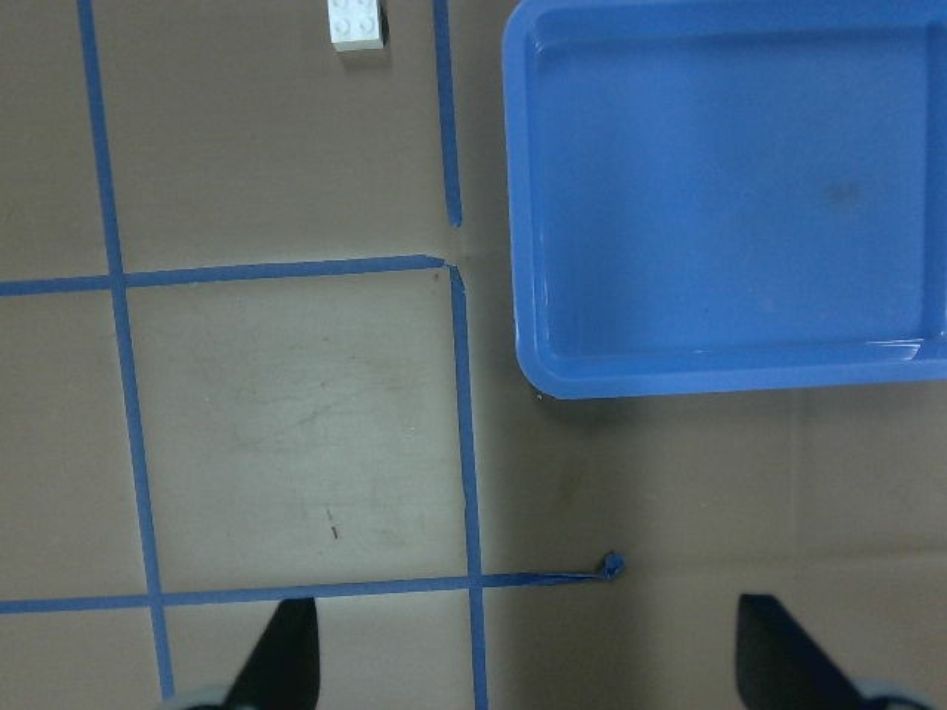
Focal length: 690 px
**Question:** The white block seen at (357, 22) — depth, in inches? Just the number.
**Answer:** 17.6

**Question:** Could you tell me the side and height adjustment to line the gripper up with the white block seen at (357, 22), in inches? Just the number. Use signs: + is right and down.
**Answer:** [-3.7, -9.5]

